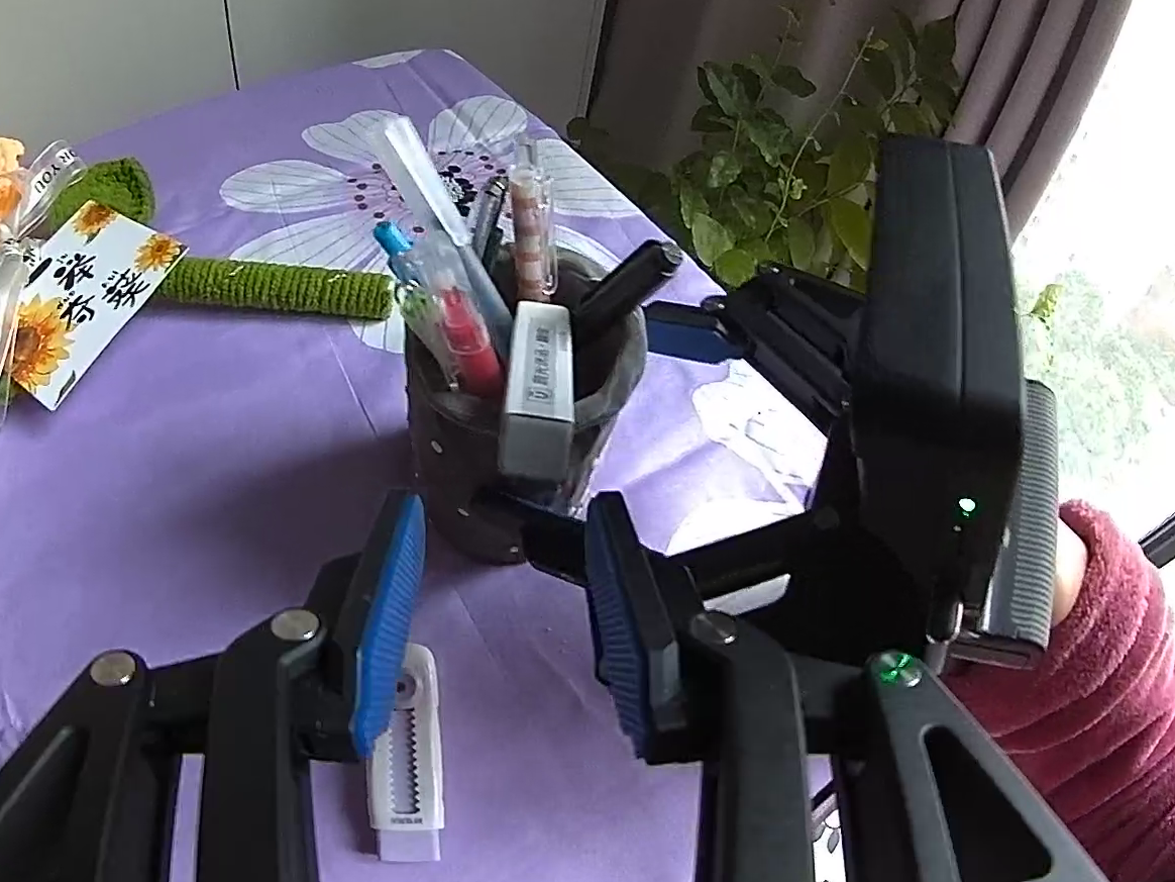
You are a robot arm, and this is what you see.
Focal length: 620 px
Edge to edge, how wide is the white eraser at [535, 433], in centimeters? 1.6 cm.
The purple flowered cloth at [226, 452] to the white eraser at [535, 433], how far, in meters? 0.165 m.
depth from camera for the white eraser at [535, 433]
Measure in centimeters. 14.4 cm.
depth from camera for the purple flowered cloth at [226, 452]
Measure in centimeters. 24.5 cm.
